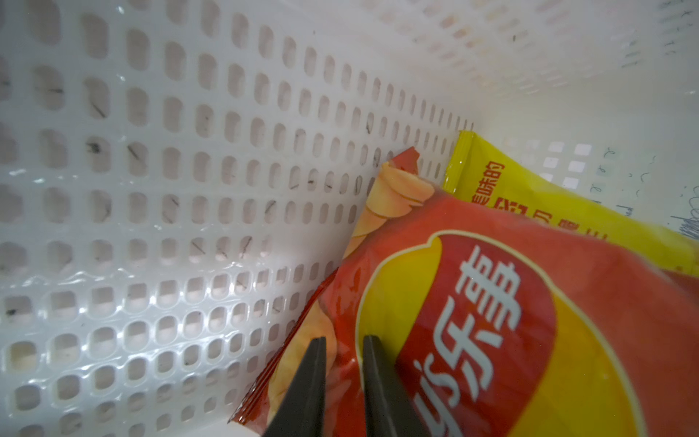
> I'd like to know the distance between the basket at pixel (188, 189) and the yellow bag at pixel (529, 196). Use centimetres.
18.0 cm
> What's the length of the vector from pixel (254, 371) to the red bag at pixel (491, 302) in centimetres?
12.5 cm
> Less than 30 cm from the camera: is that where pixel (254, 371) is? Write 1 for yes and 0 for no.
1
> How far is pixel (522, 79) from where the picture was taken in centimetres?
13.9 cm
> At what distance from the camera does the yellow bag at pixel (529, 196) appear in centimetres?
14.8 cm
